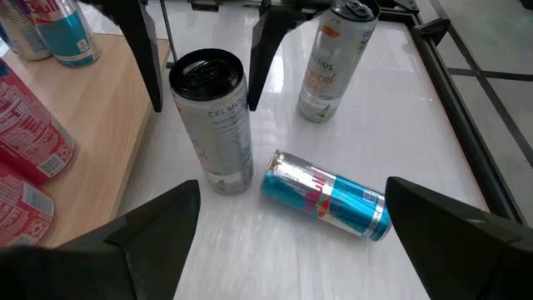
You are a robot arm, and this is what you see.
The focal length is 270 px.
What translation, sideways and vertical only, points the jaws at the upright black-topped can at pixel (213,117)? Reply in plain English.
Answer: Relative to where the gripper currently aims, the upright black-topped can at pixel (213,117) lies 49 mm left and 9 mm up.
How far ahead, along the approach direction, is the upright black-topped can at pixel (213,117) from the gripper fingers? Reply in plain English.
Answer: Along where the gripper points, the separation between its tips and the upright black-topped can at pixel (213,117) is 94 mm.
